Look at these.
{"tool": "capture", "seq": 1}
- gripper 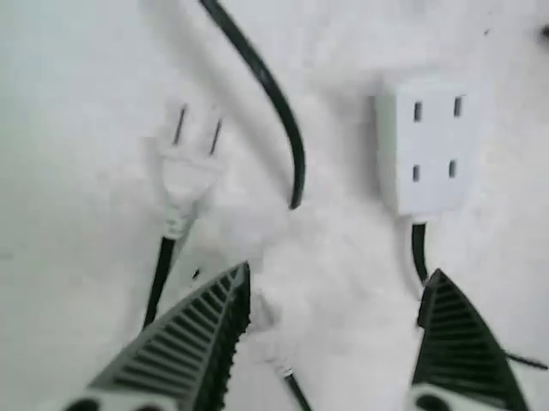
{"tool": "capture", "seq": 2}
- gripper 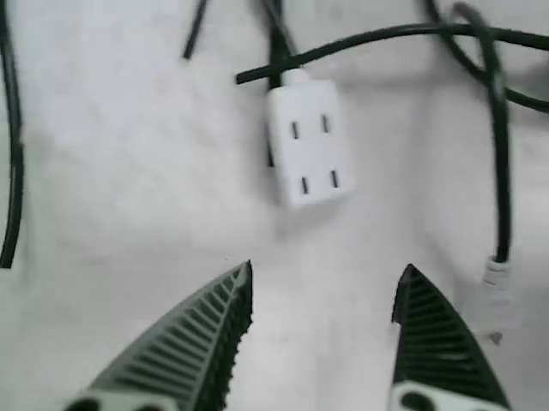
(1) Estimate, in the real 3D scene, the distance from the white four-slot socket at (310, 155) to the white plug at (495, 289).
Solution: Around 10.6 centimeters
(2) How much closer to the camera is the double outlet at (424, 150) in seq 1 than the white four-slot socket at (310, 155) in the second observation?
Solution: 4.0 centimeters
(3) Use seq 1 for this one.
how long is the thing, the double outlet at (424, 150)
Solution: Around 4.7 centimeters
